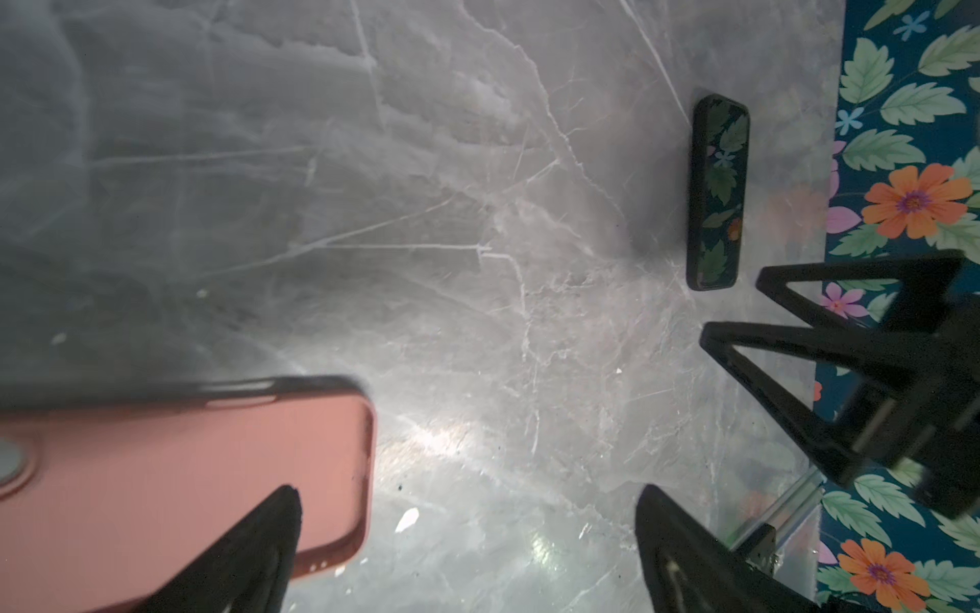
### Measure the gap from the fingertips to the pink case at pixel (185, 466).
111 millimetres.

